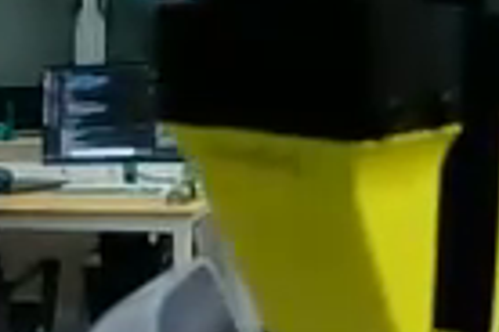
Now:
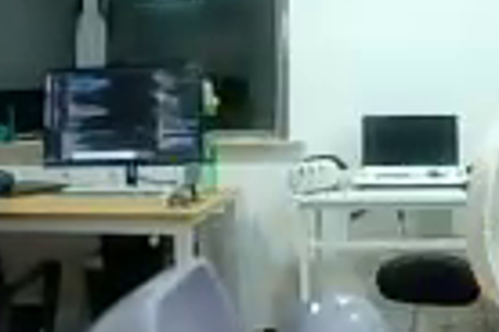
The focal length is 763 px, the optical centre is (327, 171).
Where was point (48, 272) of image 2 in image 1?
[47, 270]
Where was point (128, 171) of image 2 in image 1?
[126, 168]
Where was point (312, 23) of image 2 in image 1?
hidden
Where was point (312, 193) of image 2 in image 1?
hidden
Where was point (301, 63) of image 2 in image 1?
hidden
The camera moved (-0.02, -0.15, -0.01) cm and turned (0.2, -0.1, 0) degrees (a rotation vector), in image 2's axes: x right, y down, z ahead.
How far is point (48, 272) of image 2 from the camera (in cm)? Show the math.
In image 1: (47, 270)
Lens distortion: too large to triangulate
Estimated depth: about 203.1 cm
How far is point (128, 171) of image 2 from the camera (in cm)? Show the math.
In image 1: (126, 168)
Lens distortion: small
Corrected for the turn = (126, 168) rotated by (-0.2, 0.1, 0) degrees = (127, 171)
Parallax in x = 127 - 128 = -1 px, too small to triangulate
Estimated depth: about 250.2 cm
